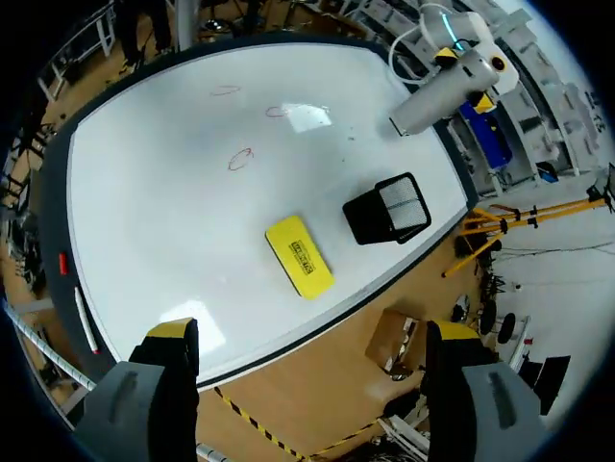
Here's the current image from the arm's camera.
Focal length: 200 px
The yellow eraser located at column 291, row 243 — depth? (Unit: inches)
10.2 inches
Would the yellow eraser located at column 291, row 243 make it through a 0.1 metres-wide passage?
yes
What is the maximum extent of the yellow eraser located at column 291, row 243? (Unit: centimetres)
10.9 centimetres
